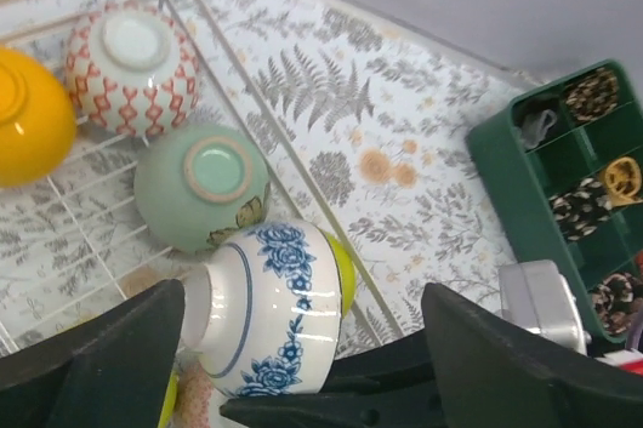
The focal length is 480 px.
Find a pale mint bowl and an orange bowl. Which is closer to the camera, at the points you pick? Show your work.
Pale mint bowl: pixel (200, 177), depth ~ 36.5 cm
Orange bowl: pixel (1, 119), depth ~ 32.2 cm
Comparison: 32.2 < 36.5
Closer to the camera: orange bowl
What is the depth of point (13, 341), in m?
0.389
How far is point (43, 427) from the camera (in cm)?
7.4
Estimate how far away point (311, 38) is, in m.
0.545
